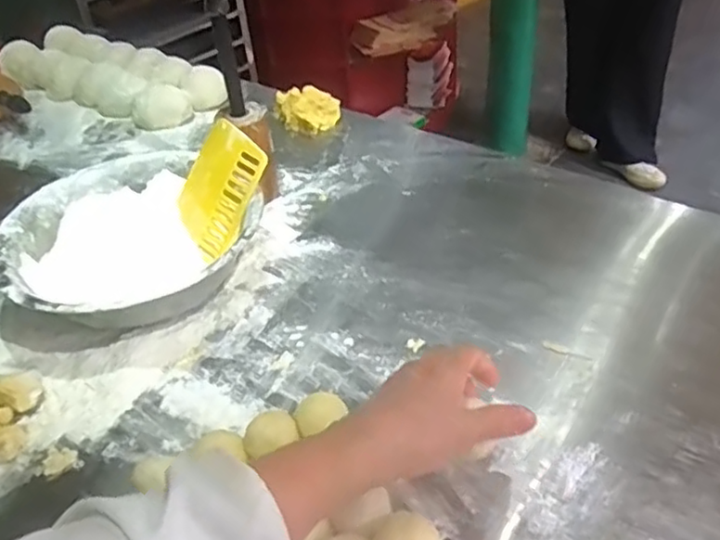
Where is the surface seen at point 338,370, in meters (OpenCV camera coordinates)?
(-0.021, 0.096, 0.636)

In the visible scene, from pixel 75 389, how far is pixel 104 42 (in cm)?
80.8

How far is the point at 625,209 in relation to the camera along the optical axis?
77.1 centimetres

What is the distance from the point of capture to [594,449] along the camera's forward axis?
1.815ft

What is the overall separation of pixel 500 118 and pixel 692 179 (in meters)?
0.660

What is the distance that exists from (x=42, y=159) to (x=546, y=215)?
0.730 meters

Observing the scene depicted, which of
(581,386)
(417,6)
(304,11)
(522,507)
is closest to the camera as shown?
(522,507)

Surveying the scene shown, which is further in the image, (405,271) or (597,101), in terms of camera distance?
(597,101)

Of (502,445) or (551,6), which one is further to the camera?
(551,6)

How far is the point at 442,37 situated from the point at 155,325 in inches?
81.84

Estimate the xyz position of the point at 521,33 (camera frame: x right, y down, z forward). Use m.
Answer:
(0.516, -0.753, 2.126)

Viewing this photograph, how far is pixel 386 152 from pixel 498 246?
25.3 centimetres

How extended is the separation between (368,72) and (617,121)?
32.33 inches

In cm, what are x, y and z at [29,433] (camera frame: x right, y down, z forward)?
(-30.1, 14.9, 60.8)

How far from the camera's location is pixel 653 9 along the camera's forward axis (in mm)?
1921

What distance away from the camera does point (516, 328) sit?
65.4cm

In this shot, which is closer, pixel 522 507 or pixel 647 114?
pixel 522 507

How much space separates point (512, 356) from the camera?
62.7cm

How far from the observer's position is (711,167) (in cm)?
224.0

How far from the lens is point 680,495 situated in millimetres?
524

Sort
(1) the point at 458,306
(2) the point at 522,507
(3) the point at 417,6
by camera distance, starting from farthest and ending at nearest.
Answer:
(3) the point at 417,6, (1) the point at 458,306, (2) the point at 522,507

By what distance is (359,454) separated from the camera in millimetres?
386

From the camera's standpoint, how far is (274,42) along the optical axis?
2.074 m
